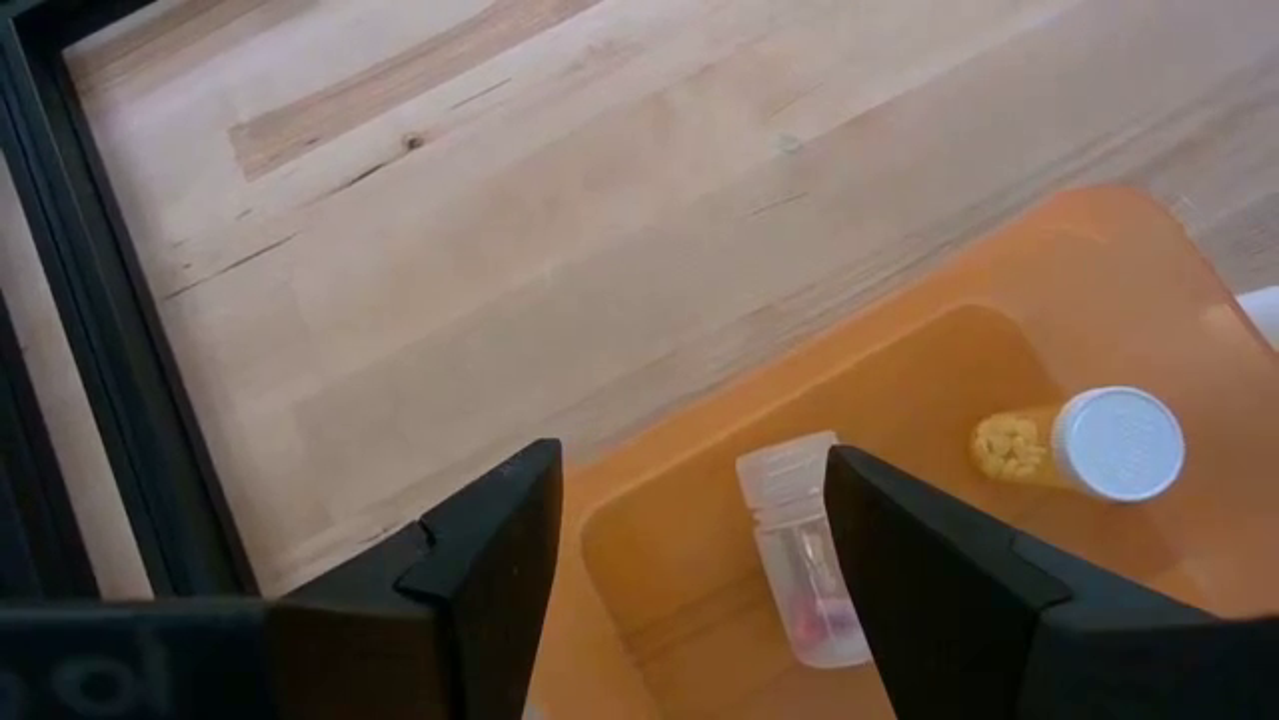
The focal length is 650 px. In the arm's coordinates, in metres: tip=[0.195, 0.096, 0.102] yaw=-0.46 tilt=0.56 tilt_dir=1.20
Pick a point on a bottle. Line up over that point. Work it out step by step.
Bottle: at (784, 469)
Spot straight below the gripper: (694, 491)
Offset right in the image: about 0.026 m
Offset up in the image: about 0.006 m
Image right, in the arm's axes = (cos(yaw), sin(yaw)) = (cos(-0.46), sin(-0.46)) = (0.896, -0.444)
Image up, in the arm's axes = (-sin(yaw), cos(yaw)) = (0.444, 0.896)
Move = offset right * image right + offset up * image up = 0.026 * (0.896, -0.444) + 0.006 * (0.444, 0.896) = (0.026, -0.006) m
Goal = tip + move = (0.195, 0.096) + (0.026, -0.006) = (0.221, 0.090) m
Distance to move = sqrt(0.026^2 + (-0.006)^2) = 0.027 m
Already lined up (within 0.02 m)? 0.027 >= 0.02, so no
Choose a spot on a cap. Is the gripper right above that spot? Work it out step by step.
Cap: at (1116, 431)
Spot straight below the gripper: (694, 491)
Offset right in the image: about 0.097 m
Offset up in the image: about 0.011 m
Image right, in the arm's axes = (cos(yaw), sin(yaw)) = (cos(-0.46), sin(-0.46)) = (0.896, -0.444)
Image up, in the arm's axes = (-sin(yaw), cos(yaw)) = (0.444, 0.896)
Move = offset right * image right + offset up * image up = 0.097 * (0.896, -0.444) + 0.011 * (0.444, 0.896) = (0.092, -0.033) m
Goal = tip + move = (0.195, 0.096) + (0.092, -0.033) = (0.287, 0.063) m
Distance to move = sqrt(0.092^2 + (-0.033)^2) = 0.098 m
Lined up (within 0.02 m)? 0.098 >= 0.02, so no
